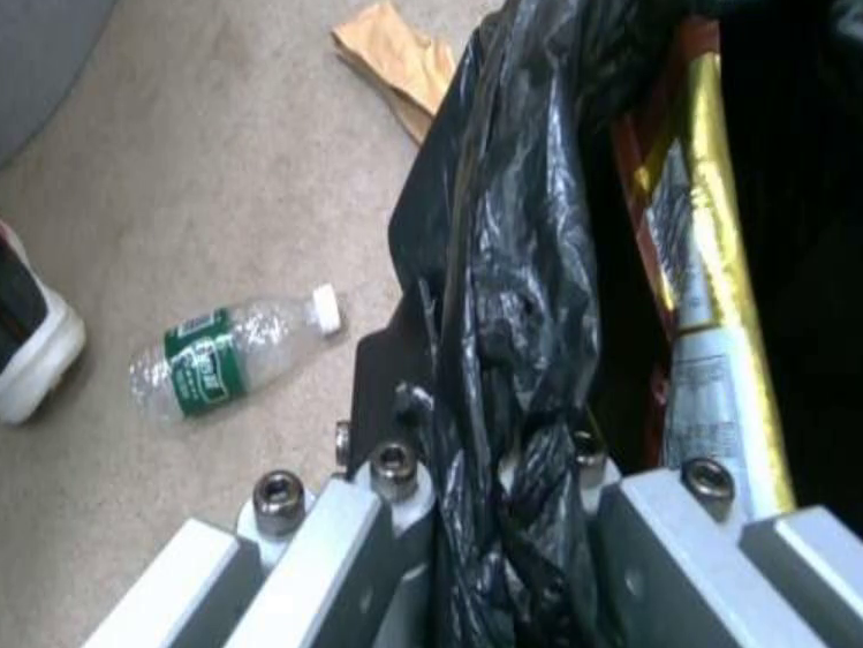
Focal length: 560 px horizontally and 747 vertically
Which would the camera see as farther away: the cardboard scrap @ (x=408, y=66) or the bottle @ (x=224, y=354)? cardboard scrap
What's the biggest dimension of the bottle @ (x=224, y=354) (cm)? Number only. 17.8
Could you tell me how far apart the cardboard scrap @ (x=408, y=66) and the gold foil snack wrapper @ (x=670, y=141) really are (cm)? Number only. 46.6
